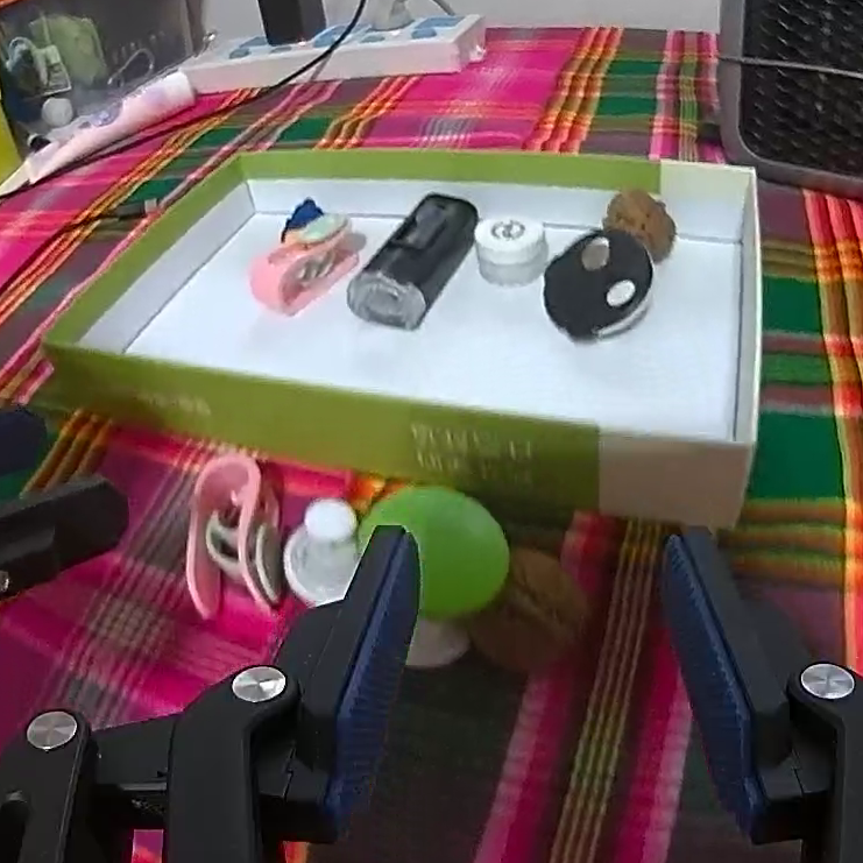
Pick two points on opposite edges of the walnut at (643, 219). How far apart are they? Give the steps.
Physical size: about 2.8 cm
Endpoints: (612, 200), (675, 240)
Size in the image = sqrt((675 - 612)^2 + (240 - 200)^2) = 75 px
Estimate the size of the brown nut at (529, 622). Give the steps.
Physical size: about 2.7 cm
Endpoints: (500, 667), (566, 567)
Size in the image = sqrt((566 - 500)^2 + (667 - 567)^2) = 120 px
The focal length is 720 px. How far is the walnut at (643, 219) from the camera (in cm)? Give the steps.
Distance from the camera = focal length * physical size / size in the image = 720 * 2.8 / 75 = 26.9 cm
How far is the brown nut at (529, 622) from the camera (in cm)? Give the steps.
Distance from the camera = focal length * physical size / size in the image = 720 * 2.7 / 120 = 16.2 cm
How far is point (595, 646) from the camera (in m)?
0.165
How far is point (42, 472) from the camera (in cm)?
21.8
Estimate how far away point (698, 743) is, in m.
0.144
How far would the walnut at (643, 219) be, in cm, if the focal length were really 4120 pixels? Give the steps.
Distance from the camera = focal length * physical size / size in the image = 4120 * 2.8 / 75 = 153.8 cm
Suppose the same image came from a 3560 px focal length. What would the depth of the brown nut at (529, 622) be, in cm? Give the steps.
Distance from the camera = focal length * physical size / size in the image = 3560 * 2.7 / 120 = 80.1 cm
